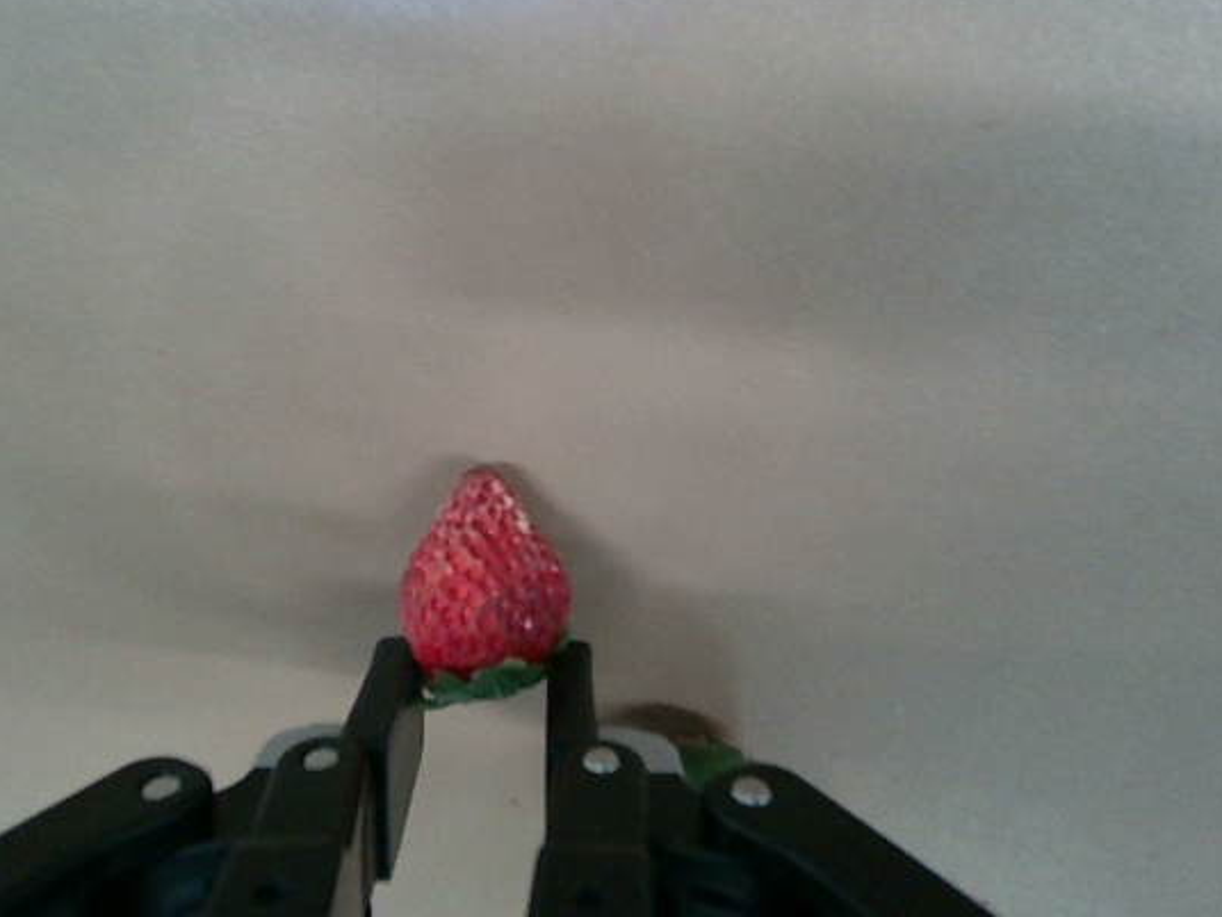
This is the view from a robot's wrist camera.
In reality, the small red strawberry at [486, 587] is 3 centimetres wide.
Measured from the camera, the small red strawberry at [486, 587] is 14 centimetres away.
